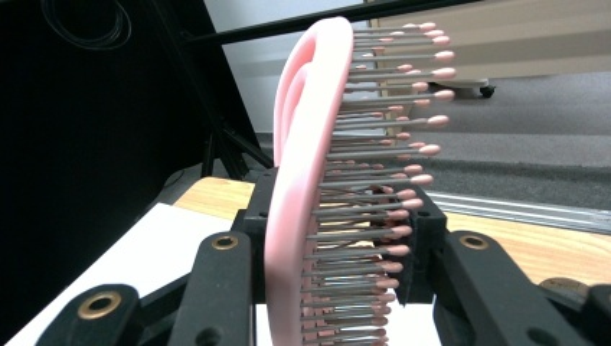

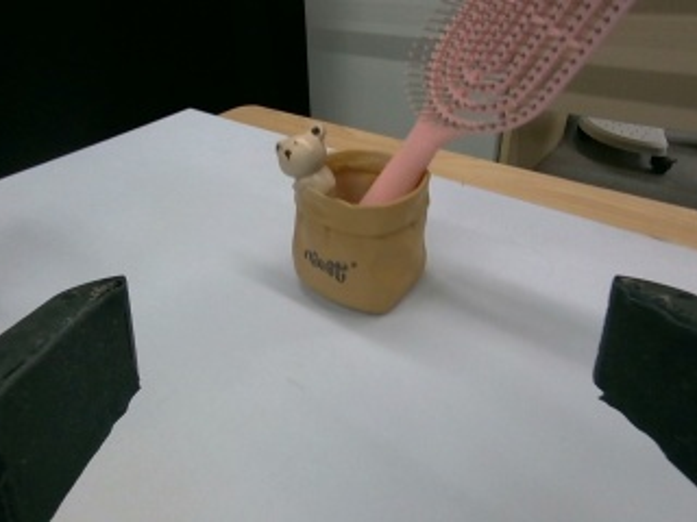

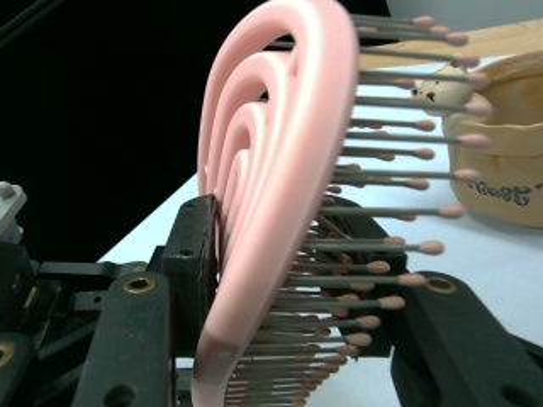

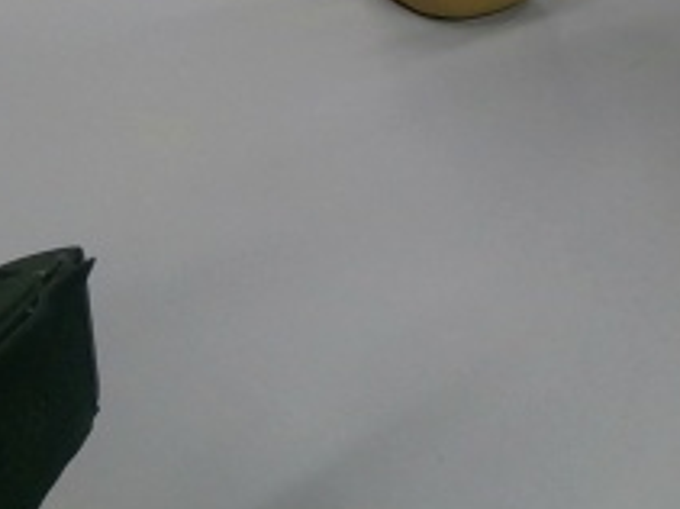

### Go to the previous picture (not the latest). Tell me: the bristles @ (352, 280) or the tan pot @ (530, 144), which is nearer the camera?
the bristles

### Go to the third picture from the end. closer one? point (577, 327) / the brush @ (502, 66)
the brush @ (502, 66)

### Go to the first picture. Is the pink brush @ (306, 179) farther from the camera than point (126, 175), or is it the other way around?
point (126, 175)

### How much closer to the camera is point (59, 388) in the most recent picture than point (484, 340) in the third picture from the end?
188 mm

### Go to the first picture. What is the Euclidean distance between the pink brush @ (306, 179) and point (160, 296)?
about 38 mm

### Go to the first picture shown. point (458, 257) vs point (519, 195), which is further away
point (519, 195)

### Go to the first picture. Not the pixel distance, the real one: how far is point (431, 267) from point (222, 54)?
about 1422 mm

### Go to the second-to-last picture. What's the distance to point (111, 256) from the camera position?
about 496 mm

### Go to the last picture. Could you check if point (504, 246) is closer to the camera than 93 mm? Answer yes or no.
no

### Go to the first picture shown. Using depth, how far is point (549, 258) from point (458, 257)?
about 319 mm

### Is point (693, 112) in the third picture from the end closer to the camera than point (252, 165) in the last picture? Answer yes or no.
no

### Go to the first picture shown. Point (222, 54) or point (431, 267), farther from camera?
point (222, 54)

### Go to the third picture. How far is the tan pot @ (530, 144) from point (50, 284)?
about 232 mm

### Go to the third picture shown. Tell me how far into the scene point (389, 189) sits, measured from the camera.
about 312 mm

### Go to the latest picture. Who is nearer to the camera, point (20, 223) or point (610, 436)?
point (610, 436)

